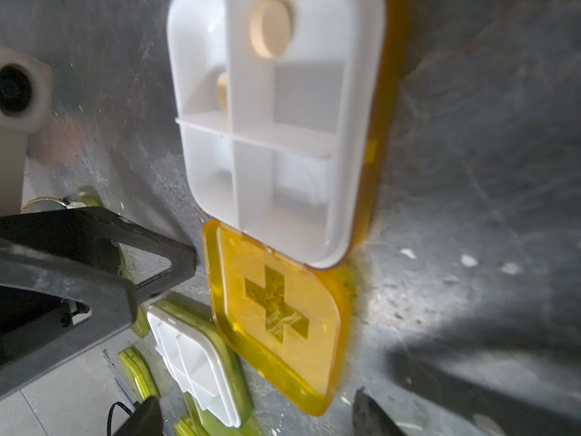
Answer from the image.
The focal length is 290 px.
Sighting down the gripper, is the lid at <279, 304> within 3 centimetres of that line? yes
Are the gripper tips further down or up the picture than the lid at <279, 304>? down
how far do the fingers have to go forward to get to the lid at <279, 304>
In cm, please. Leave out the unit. 3.8
